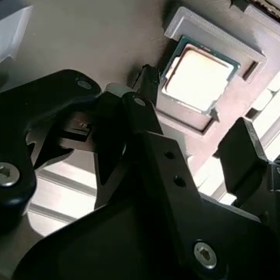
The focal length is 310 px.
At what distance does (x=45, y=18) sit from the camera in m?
0.169

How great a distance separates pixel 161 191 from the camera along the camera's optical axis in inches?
3.05

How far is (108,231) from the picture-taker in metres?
0.070

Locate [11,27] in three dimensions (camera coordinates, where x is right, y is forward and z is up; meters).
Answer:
(-0.065, 0.160, 0.058)

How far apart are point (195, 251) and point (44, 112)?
2.31 inches

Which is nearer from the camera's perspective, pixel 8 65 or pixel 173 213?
pixel 173 213

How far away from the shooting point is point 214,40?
0.524ft

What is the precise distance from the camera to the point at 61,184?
25.1 centimetres

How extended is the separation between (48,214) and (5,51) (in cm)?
15.2

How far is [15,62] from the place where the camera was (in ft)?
0.606

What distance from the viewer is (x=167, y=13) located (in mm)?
163

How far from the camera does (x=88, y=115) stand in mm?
112

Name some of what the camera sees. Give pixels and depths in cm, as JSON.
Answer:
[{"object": "cpu", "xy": [196, 79], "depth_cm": 16.9}]

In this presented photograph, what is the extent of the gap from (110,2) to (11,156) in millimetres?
117

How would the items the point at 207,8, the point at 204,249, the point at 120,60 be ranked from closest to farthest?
the point at 204,249 → the point at 207,8 → the point at 120,60

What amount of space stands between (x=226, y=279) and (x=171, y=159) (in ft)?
0.126

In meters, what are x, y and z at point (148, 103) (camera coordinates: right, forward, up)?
(0.004, 0.119, 0.014)

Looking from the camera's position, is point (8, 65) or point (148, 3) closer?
point (148, 3)
